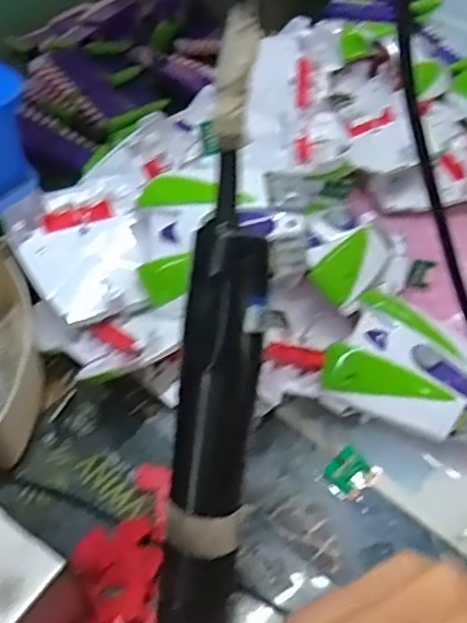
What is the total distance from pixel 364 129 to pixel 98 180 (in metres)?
0.247

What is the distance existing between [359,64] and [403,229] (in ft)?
0.691

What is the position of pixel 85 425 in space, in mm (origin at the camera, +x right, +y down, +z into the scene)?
(-96, 74, 437)

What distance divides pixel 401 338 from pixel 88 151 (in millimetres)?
345

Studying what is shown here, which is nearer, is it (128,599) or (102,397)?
(128,599)

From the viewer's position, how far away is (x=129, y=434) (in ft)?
1.398

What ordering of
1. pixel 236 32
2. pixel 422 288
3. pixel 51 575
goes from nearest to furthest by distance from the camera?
pixel 236 32, pixel 51 575, pixel 422 288

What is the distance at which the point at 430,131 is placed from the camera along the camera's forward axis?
1.943ft

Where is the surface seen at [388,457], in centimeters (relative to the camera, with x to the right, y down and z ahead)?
(9.7, 9.0, 41.7)

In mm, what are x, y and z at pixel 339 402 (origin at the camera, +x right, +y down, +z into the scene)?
(65, 55, 408)

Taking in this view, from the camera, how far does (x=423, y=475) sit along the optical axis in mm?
411

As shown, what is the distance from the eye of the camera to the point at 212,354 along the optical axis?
29.7 centimetres

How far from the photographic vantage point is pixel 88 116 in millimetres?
630

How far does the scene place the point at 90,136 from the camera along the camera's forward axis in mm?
624

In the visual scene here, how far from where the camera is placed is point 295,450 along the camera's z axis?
1.396 feet

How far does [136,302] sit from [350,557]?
7.95 inches

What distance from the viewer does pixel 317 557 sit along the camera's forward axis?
384mm

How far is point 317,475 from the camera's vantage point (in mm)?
415

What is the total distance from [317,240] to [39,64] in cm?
38.0

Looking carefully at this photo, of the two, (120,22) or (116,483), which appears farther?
(120,22)

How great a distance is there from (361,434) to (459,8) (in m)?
0.563

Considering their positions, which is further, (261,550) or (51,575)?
(261,550)

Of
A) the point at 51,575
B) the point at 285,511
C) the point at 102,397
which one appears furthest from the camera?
the point at 102,397
